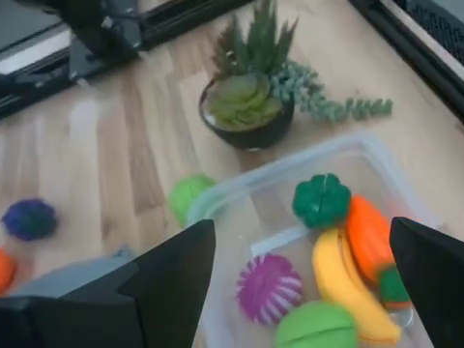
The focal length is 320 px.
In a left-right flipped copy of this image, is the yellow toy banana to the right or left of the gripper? Left.
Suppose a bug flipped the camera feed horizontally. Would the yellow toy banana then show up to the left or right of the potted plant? Left.
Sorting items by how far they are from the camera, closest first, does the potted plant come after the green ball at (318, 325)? Yes.
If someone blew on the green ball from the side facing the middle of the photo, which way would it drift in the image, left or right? Right.
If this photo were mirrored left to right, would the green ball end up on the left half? Yes.
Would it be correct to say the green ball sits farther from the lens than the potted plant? No.
